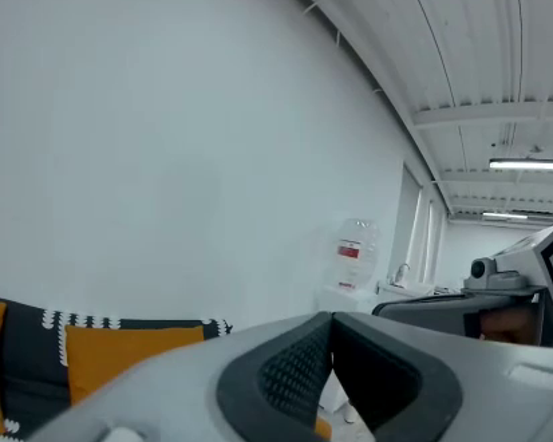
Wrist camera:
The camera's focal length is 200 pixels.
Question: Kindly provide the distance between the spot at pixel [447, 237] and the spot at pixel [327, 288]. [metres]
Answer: 4.88

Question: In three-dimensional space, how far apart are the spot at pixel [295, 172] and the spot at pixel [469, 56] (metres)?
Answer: 1.97

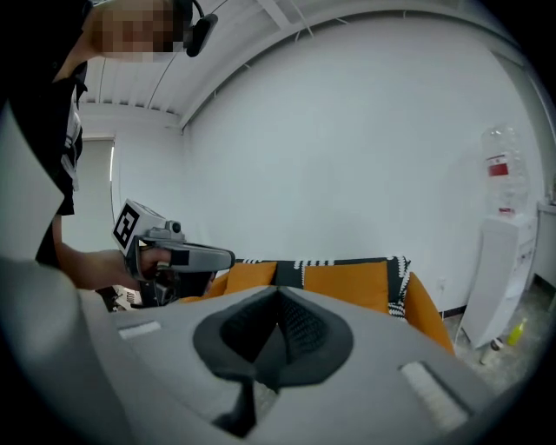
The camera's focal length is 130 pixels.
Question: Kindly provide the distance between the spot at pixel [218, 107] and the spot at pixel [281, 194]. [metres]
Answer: 1.47

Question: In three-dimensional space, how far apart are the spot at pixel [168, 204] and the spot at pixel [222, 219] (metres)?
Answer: 0.82

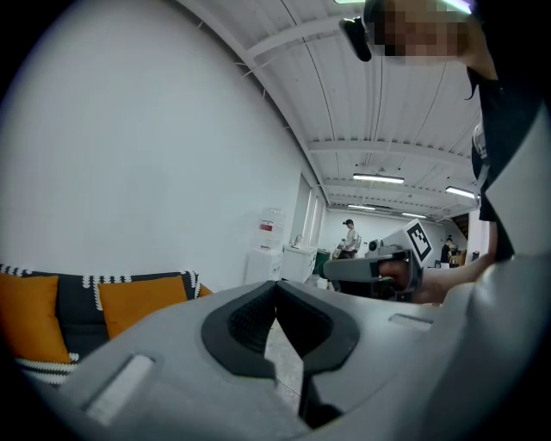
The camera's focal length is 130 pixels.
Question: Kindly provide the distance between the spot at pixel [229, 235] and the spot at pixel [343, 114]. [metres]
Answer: 2.41

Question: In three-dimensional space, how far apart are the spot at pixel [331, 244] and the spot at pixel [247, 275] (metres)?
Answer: 4.37

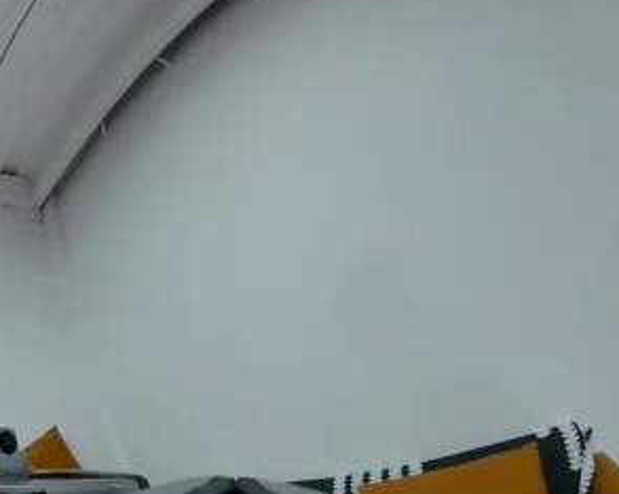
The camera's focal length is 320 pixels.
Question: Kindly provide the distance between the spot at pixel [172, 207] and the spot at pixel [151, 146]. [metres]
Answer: 0.42

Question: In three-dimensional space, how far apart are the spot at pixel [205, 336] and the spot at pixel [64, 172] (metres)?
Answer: 1.73

